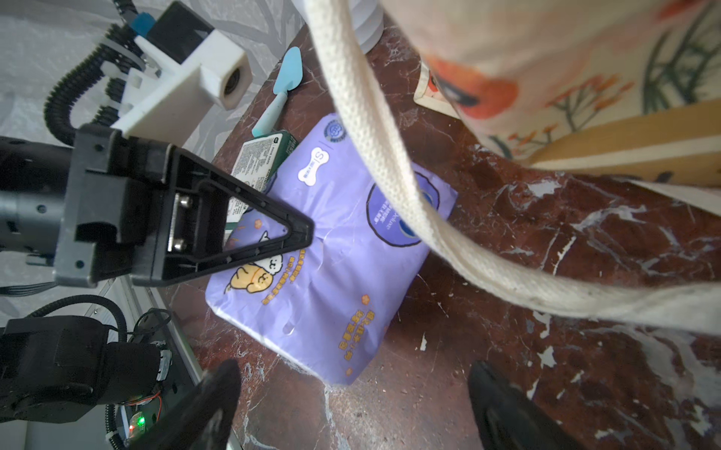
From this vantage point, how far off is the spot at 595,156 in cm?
10.1 cm.
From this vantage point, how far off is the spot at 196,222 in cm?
13.8 cm.
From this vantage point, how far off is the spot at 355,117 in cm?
7.8 cm.
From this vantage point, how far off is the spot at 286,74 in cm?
48.7 cm.
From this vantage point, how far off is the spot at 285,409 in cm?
24.5 cm.
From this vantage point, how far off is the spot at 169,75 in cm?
14.3 cm.
